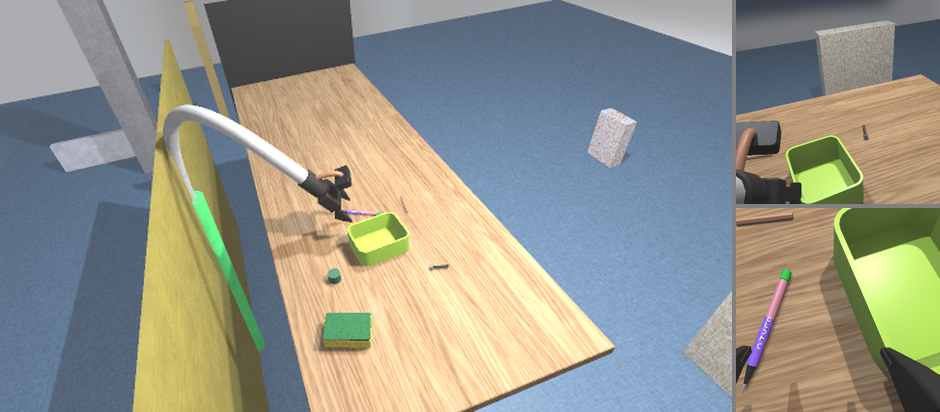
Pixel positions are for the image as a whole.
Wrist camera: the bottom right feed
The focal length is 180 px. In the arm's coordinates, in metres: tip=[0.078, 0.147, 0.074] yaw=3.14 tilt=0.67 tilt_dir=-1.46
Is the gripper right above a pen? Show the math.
Pen: at (766, 325)
Going straight down, the gripper lands at: (822, 353)
Offset right in the picture ≈ -0.057 m
Offset up in the picture ≈ 0.027 m
Picture right, in the arm's axes = (cos(yaw), sin(yaw)) = (cos(3.14), sin(3.14)) = (-1.000, 0.002)
Picture up, in the arm's axes = (-sin(yaw), cos(yaw)) = (-0.002, -1.000)
Move = offset right × picture right + offset up × picture up = -0.057 × (-1.000, 0.002) + 0.027 × (-0.002, -1.000) = (0.057, -0.027) m
Target = tip + move = (0.078, 0.147) + (0.057, -0.027) = (0.135, 0.120) m
Distance to move = √(0.057² + (-0.027)²) = 0.063 m
Lined up (within 0.02 m)? 0.063 ≥ 0.02, so no
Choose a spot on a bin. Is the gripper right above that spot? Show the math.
Bin: at (923, 275)
Going straight down, the gripper lands at: (822, 353)
Offset right in the picture ≈ 0.113 m
Offset up in the picture ≈ 0.083 m
Picture right, in the arm's axes = (cos(yaw), sin(yaw)) = (cos(3.14), sin(3.14)) = (-1.000, 0.002)
Picture up, in the arm's axes = (-sin(yaw), cos(yaw)) = (-0.002, -1.000)
Move = offset right × picture right + offset up × picture up = 0.113 × (-1.000, 0.002) + 0.083 × (-0.002, -1.000) = (-0.113, -0.083) m
Target = tip + move = (0.078, 0.147) + (-0.113, -0.083) = (-0.035, 0.064) m
Distance to move = √((-0.113)² + (-0.083)²) = 0.140 m
Lined up (within 0.02 m)? 0.140 ≥ 0.02, so no
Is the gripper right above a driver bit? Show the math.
Driver bit: at (764, 218)
Going straight down, the gripper lands at: (822, 353)
Offset right in the picture ≈ -0.076 m
Offset up in the picture ≈ 0.171 m
Picture right, in the arm's axes = (cos(yaw), sin(yaw)) = (cos(3.14), sin(3.14)) = (-1.000, 0.002)
Picture up, in the arm's axes = (-sin(yaw), cos(yaw)) = (-0.002, -1.000)
Move = offset right × picture right + offset up × picture up = -0.076 × (-1.000, 0.002) + 0.171 × (-0.002, -1.000) = (0.076, -0.171) m
Target = tip + move = (0.078, 0.147) + (0.076, -0.171) = (0.154, -0.024) m
Distance to move = √(0.076² + (-0.171)²) = 0.187 m
Lined up (within 0.02 m)? 0.187 ≥ 0.02, so no
